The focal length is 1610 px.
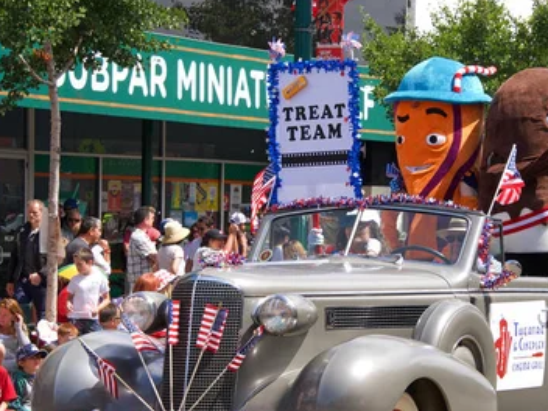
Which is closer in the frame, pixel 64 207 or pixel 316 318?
pixel 316 318

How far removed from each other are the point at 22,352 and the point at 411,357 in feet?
25.0

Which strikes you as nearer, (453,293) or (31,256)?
(453,293)

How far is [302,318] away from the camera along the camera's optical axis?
27.5ft

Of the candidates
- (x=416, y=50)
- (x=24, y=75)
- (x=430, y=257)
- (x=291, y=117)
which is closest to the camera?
(x=430, y=257)

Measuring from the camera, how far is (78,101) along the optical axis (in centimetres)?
2235

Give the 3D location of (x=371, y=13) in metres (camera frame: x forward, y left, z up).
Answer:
(31.78, -1.91, 3.78)

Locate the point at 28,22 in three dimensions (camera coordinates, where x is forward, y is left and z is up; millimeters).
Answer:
(17591, 2643, 1972)

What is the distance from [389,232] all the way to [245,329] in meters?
1.80

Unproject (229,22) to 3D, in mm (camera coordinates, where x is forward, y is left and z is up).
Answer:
(29554, 806, 3330)

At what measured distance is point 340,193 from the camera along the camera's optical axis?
15.1 metres

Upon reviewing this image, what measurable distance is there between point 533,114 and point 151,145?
497 inches

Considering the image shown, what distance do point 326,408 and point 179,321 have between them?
1018mm

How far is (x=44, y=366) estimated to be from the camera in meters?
9.10

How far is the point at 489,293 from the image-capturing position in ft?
31.7

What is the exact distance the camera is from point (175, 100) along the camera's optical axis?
24.2m

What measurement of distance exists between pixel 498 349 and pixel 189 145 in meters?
17.9

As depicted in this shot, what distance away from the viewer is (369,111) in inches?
1116

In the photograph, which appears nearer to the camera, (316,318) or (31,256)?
(316,318)

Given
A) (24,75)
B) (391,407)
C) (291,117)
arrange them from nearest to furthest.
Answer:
(391,407) → (291,117) → (24,75)

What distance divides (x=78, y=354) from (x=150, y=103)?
14825 millimetres

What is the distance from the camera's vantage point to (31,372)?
49.7 ft

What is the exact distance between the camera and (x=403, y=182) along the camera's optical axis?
14180 millimetres
